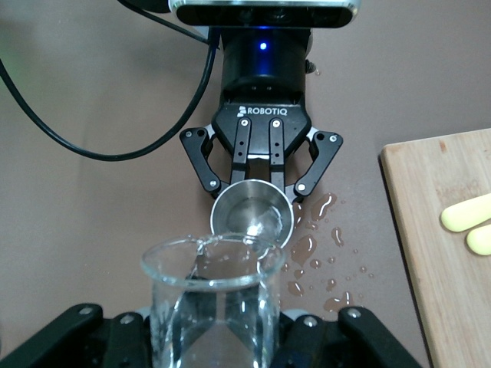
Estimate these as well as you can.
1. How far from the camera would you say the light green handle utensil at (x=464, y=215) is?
25.1 cm.
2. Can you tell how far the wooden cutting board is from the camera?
24.4 cm.
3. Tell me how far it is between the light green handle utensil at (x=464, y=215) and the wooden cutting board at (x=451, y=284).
5.9 cm.
